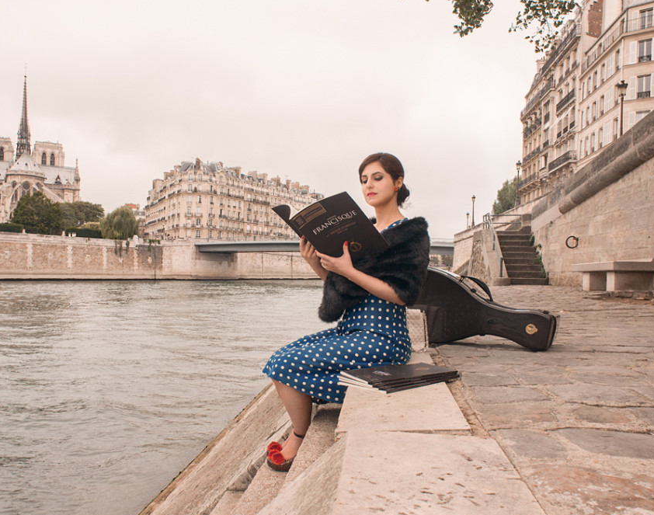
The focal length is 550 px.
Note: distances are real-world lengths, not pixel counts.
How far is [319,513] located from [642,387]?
223 centimetres

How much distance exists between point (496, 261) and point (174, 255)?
43.1 metres

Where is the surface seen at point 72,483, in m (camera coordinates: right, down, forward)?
(-1.97, 1.75, 4.31)

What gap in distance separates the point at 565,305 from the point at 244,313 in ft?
41.0

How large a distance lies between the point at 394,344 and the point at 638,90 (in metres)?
33.8

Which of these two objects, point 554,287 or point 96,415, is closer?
point 96,415

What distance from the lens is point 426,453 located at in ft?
4.98

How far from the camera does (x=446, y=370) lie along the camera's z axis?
2642mm

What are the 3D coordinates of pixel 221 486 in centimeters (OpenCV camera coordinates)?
(-52, 112, 272)

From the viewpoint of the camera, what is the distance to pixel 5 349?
1025cm

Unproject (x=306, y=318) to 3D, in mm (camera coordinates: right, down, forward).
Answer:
(-655, 1932, 17534)

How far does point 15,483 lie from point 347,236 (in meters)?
3.58

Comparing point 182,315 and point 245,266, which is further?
point 245,266

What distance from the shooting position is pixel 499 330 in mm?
4023

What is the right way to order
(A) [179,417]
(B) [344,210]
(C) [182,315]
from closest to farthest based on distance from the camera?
(B) [344,210], (A) [179,417], (C) [182,315]

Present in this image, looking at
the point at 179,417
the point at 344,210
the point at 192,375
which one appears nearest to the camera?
the point at 344,210

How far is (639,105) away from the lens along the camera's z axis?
98.3 feet

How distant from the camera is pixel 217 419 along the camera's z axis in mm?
5925

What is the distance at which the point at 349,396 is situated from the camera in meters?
2.17

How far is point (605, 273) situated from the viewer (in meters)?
10.8

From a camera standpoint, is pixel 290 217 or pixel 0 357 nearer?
pixel 290 217

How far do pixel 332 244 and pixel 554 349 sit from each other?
7.72ft

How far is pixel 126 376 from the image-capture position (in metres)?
8.05
